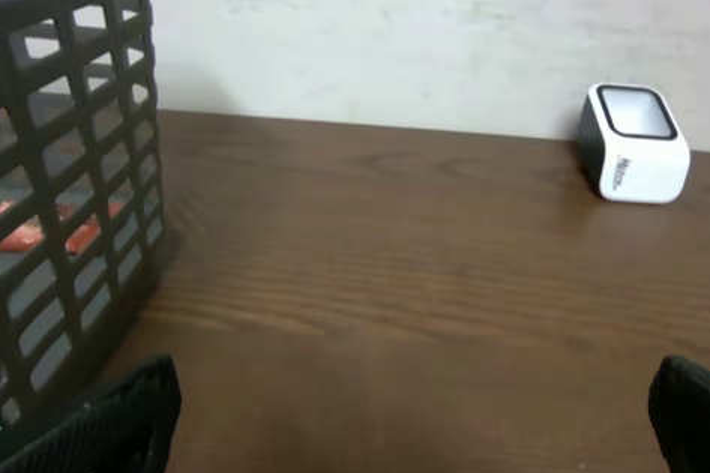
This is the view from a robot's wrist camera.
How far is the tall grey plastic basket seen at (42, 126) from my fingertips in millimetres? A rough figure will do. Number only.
188
